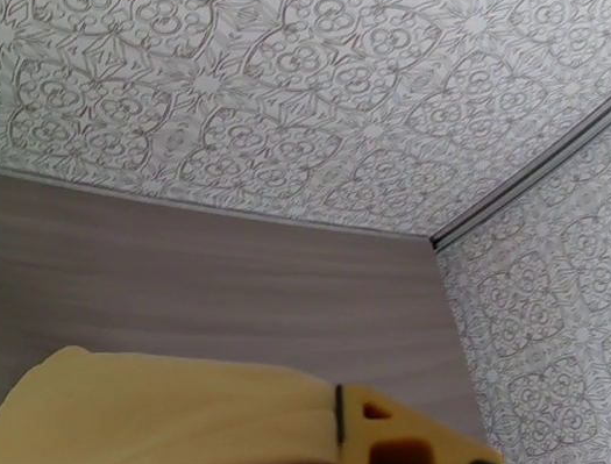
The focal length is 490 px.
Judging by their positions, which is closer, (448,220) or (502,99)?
(502,99)

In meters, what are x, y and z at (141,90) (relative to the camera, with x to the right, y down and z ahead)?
(-0.185, -0.155, 0.508)

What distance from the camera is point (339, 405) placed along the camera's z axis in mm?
83

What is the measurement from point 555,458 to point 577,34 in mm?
700

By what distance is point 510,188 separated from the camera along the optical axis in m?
0.849

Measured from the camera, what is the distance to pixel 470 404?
83.8 centimetres

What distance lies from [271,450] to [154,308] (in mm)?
577

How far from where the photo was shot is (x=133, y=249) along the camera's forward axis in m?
0.631

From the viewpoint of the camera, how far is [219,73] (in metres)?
0.512

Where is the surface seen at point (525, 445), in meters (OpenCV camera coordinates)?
(0.396, 0.405, 0.761)

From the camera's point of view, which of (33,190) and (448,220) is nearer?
(33,190)

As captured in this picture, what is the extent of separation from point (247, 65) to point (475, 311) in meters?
0.651

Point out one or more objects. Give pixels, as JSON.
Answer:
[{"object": "cloth", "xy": [160, 426]}]

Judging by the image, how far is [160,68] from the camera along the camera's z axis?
487 mm

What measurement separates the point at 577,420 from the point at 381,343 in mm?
384

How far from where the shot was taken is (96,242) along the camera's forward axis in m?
0.601

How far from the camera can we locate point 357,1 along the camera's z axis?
18.12 inches

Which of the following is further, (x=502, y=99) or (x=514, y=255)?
(x=514, y=255)
